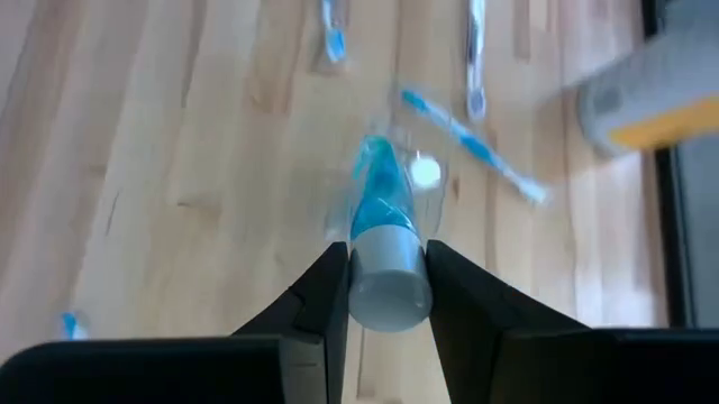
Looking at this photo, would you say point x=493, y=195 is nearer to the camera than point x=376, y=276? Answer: no
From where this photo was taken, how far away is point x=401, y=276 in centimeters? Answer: 8.8 cm
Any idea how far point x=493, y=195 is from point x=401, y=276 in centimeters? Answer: 31.8 cm
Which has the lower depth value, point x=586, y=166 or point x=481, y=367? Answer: point x=481, y=367
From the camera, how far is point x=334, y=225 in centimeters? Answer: 32.6 cm
